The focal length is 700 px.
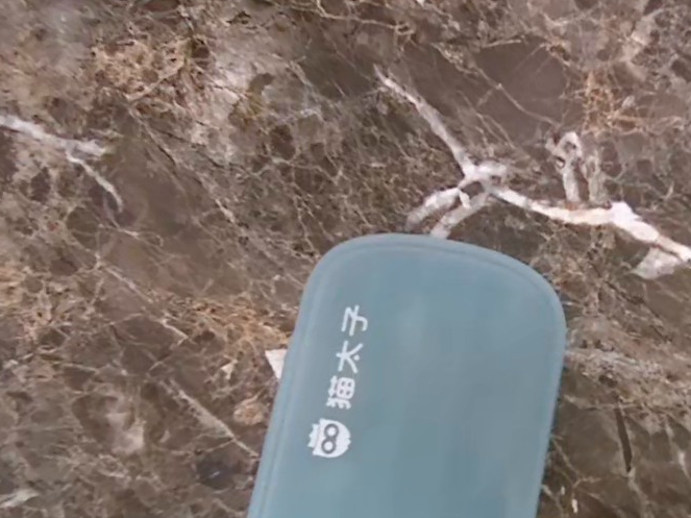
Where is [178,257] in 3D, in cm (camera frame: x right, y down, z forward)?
(-4.7, 0.2, 24.2)

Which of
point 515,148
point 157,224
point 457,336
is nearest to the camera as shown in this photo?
point 457,336

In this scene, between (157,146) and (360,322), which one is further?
(157,146)

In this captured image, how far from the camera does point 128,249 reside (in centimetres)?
24.8

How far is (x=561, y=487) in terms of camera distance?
0.183 m

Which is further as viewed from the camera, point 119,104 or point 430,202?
point 119,104

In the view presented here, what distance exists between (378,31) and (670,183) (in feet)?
0.340

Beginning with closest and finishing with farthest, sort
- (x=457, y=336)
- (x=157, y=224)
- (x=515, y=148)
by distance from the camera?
(x=457, y=336), (x=515, y=148), (x=157, y=224)

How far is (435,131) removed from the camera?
0.227 m

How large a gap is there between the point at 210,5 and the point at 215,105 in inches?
1.31

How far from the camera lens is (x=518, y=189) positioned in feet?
0.697

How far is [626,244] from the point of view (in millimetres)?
196

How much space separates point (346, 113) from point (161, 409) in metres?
0.101

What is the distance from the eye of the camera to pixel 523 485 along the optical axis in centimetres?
17.1

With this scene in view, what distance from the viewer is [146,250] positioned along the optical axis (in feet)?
0.806

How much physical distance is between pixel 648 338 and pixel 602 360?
0.015 meters

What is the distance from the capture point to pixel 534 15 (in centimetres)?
22.7

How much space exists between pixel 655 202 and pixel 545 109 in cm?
4.4

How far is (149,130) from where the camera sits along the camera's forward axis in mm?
258

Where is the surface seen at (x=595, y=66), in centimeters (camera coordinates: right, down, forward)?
(7.7, -5.6, 21.6)

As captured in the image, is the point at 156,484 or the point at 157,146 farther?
the point at 157,146

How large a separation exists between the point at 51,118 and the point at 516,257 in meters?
0.156

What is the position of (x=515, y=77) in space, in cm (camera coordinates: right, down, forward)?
(5.4, -5.3, 22.3)
